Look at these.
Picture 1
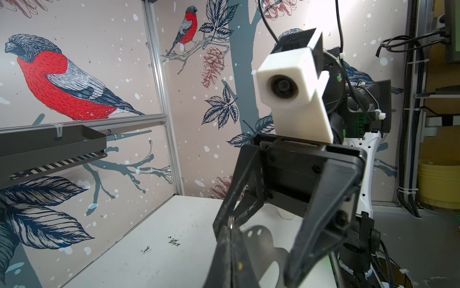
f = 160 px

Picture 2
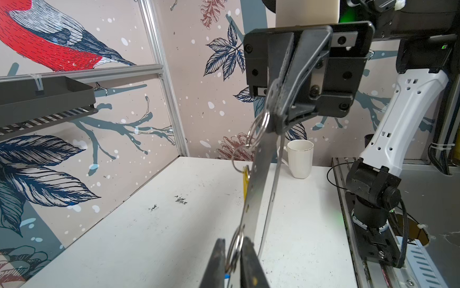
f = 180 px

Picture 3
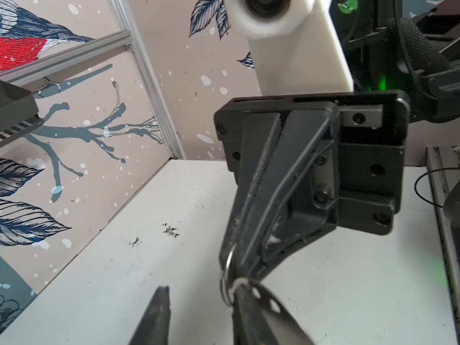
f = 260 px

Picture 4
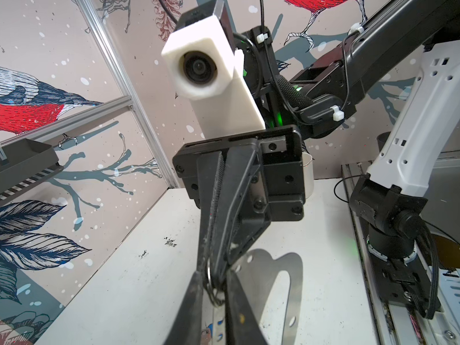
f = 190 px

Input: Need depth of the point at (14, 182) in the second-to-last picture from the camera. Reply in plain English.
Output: That's 0.549m.
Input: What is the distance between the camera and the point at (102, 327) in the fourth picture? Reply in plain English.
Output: 0.436m, roughly.
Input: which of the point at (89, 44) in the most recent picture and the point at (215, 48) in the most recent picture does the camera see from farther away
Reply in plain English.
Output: The point at (89, 44) in the most recent picture is the farther one.
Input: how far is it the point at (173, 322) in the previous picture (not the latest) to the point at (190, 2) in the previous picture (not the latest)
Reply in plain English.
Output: My estimate is 0.664m.
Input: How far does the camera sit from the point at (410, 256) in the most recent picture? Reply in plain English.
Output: I'd estimate 0.371m.
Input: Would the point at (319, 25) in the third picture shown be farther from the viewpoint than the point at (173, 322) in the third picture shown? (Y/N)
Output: N
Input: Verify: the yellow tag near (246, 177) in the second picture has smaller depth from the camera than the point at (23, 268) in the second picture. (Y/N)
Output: Y
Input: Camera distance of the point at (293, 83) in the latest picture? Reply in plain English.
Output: The point at (293, 83) in the latest picture sits about 0.268m away.
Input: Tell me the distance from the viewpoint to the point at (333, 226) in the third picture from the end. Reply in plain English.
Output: Roughly 0.439m from the viewpoint.
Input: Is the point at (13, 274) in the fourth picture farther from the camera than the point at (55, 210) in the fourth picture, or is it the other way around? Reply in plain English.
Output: The point at (55, 210) in the fourth picture is more distant.
